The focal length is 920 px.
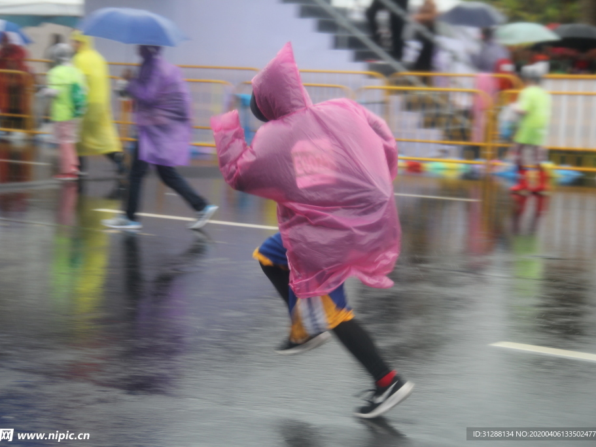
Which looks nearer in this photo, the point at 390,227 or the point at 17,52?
the point at 390,227

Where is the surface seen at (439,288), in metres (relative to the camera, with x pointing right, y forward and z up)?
(1.00, 6.50, -0.46)

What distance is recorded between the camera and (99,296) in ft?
19.3

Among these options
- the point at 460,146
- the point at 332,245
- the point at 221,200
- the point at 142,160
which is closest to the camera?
the point at 332,245

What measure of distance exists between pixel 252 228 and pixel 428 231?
1.75 m

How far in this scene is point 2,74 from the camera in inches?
695

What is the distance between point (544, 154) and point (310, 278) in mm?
10853

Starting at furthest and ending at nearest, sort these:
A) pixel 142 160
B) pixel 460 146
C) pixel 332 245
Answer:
1. pixel 460 146
2. pixel 142 160
3. pixel 332 245

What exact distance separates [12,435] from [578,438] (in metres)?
2.23

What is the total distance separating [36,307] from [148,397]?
1.76 m

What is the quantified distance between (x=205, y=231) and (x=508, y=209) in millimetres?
4106

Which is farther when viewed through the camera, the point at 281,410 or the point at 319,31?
the point at 319,31

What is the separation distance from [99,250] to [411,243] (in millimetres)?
2825

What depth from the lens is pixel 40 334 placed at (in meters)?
4.93

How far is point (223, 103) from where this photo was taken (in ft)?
54.2

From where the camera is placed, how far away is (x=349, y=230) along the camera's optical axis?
3862mm

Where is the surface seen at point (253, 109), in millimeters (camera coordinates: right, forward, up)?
(-202, 4181, 517)

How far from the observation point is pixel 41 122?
17783mm

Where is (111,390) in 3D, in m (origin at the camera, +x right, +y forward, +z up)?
(-0.83, 4.10, -0.74)

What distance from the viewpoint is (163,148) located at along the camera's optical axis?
838 centimetres

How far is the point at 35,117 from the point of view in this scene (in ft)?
58.0

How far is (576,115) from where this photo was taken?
15520mm

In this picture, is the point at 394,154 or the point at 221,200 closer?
the point at 394,154
